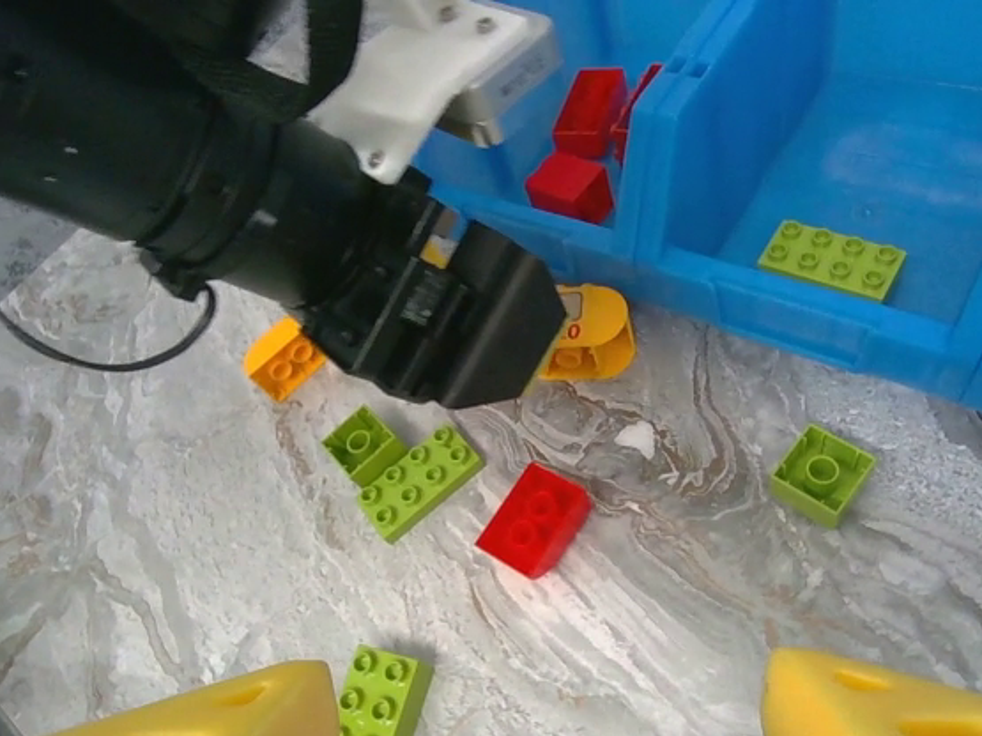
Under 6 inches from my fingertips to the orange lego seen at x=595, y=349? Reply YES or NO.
NO
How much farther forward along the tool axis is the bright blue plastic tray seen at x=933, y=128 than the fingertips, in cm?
About 35.8 centimetres.
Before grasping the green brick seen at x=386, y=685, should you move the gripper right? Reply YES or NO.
NO
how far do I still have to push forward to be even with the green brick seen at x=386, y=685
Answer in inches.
Looks like 6.0 inches.
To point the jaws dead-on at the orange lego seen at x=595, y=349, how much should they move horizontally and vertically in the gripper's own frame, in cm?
The sideways and vertical offset from the gripper's axis to the orange lego seen at x=595, y=349 is 2.8 centimetres to the right and 4.3 centimetres down.
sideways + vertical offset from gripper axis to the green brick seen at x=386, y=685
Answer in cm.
In the gripper's frame, pointing the fingers straight at the green brick seen at x=386, y=685 calls for a shift of 6.7 centimetres to the left and 15.7 centimetres down.
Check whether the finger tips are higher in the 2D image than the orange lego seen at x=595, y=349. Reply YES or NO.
NO.
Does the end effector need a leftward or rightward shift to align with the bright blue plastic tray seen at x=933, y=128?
Right, judging by the image.
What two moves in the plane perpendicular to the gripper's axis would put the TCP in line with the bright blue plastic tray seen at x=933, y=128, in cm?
It's 22.6 centimetres to the right and 5.9 centimetres up.
